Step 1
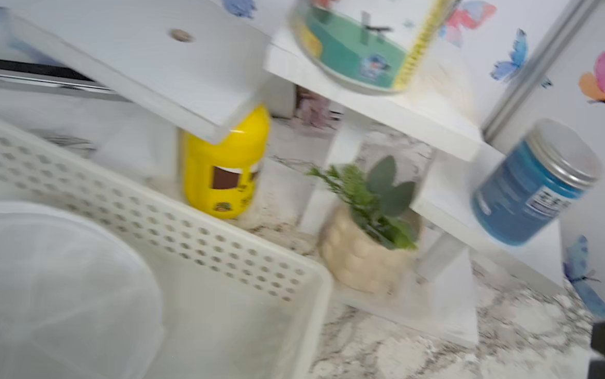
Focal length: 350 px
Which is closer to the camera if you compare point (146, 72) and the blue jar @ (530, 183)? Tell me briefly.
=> The blue jar @ (530, 183).
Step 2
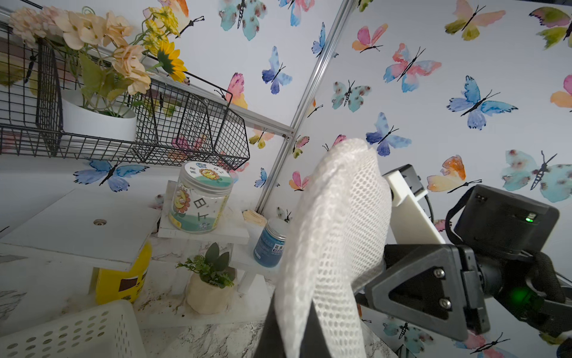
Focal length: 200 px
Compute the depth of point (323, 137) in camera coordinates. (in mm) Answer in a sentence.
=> Point (323, 137) sits about 800 millimeters away.
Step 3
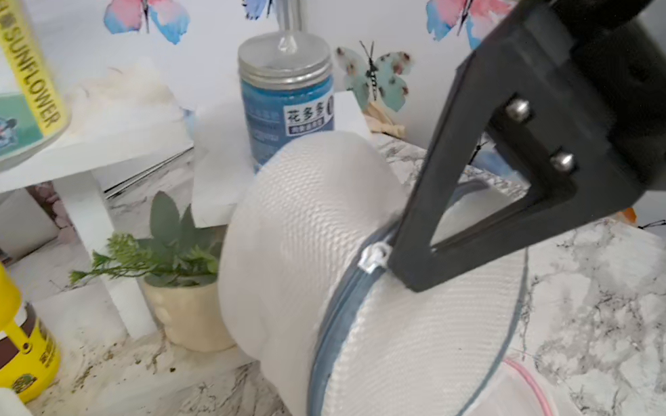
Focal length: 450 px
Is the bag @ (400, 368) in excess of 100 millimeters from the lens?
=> Yes.
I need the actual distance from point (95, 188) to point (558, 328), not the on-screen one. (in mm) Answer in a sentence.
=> They're about 430 millimeters apart.
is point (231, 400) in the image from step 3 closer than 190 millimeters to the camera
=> No.
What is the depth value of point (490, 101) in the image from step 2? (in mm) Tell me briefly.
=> About 534 millimeters from the camera.
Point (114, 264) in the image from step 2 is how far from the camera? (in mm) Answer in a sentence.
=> The camera is 301 millimeters from point (114, 264) in the image from step 2.
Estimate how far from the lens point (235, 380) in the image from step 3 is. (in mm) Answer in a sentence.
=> Its depth is about 401 millimeters.
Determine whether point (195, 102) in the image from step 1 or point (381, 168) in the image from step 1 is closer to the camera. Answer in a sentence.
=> It's point (195, 102) in the image from step 1.
